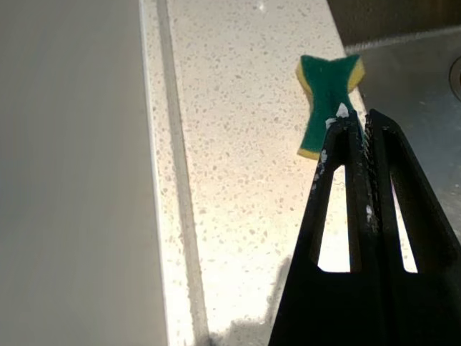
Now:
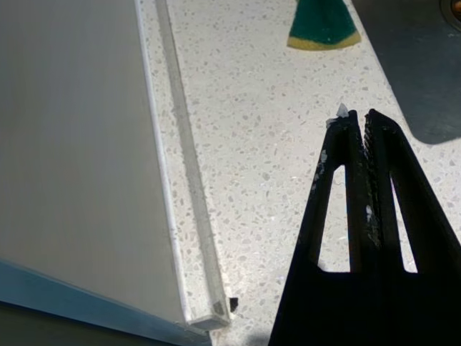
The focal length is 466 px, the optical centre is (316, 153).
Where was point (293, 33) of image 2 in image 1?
[305, 145]
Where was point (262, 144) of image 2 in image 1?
[268, 263]
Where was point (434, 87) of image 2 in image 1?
[440, 165]
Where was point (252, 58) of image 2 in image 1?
[262, 165]
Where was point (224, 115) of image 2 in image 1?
[230, 228]
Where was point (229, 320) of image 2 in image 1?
out of view
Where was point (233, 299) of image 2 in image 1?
out of view
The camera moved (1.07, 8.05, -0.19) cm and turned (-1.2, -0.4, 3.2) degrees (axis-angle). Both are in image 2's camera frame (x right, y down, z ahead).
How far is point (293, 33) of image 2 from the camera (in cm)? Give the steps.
In image 1: (305, 145)
Lens distortion: small
Without the rotation = (305, 145) rotated by (1.2, 0.4, -3.2) degrees = (308, 136)
Parallax in y = 136 - 33 = 103 px
Pixels from centre = 136 - 153 = -17 px
Depth = (focal length * move down - pixels from centre * move ahead) / parallax = (466 * 8.05 - (-17) * (-0.19)) / 103 = (3751.3 - 3.23) / 103 = 3748.07 / 103 = 36.4 cm
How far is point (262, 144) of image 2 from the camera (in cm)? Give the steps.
In image 1: (268, 263)
Lens distortion: small
Without the rotation = (268, 263) rotated by (1.2, 0.4, -3.2) degrees = (277, 255)
Parallax in y = 255 - 144 = 111 px
Pixels from centre = 255 - 153 = 102 px
Depth = (focal length * move down - pixels from centre * move ahead) / parallax = (466 * 8.05 - 102 * (-0.19)) / 111 = (3751.3 - (-19.38)) / 111 = 3770.68 / 111 = 34.0 cm
